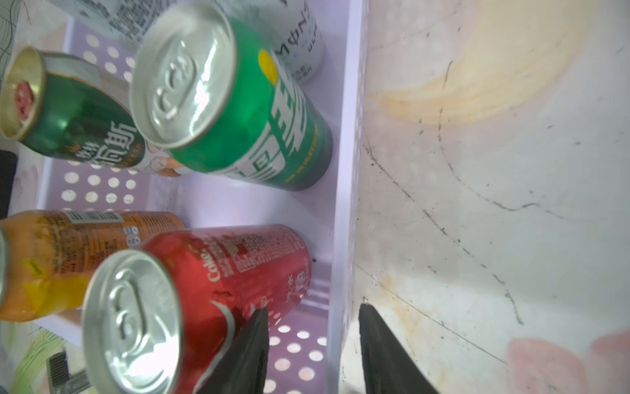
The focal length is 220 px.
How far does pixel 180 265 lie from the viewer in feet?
0.270

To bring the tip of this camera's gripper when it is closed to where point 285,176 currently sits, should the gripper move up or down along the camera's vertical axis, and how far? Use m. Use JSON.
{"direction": "up", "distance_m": 0.060}

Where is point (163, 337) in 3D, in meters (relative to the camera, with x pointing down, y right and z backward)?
(0.046, -0.051, -0.076)

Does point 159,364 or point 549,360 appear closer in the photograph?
point 159,364

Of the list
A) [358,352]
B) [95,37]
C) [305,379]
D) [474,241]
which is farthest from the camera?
[95,37]

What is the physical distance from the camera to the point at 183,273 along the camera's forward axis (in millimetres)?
81

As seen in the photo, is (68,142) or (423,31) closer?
(68,142)

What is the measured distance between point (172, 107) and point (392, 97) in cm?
14.8

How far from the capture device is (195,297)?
7.9 centimetres

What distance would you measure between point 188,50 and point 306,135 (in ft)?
0.205

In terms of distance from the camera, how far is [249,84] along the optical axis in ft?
0.265

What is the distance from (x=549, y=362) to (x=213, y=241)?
0.195 m

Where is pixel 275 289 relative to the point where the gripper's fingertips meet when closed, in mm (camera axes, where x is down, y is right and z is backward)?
(-2, -20, -25)

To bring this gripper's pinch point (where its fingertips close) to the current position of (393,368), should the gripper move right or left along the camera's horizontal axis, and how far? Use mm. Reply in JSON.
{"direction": "right", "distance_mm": 22}

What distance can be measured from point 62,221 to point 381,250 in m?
0.218

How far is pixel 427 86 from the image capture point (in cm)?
16.1

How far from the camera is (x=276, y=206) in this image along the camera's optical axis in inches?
7.64

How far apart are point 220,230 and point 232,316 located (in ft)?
0.137

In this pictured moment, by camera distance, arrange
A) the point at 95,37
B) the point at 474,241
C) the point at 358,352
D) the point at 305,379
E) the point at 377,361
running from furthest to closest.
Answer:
1. the point at 95,37
2. the point at 358,352
3. the point at 474,241
4. the point at 305,379
5. the point at 377,361

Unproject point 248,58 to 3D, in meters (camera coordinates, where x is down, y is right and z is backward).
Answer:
(-0.046, -0.023, -0.081)

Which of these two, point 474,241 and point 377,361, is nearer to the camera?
point 377,361

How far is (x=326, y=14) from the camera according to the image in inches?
7.64

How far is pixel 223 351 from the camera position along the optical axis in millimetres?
85

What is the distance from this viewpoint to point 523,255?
0.134 meters

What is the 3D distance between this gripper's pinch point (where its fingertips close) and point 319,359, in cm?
5.5

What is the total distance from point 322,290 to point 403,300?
59 millimetres

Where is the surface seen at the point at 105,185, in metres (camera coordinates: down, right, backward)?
(-0.007, -0.202, -0.214)
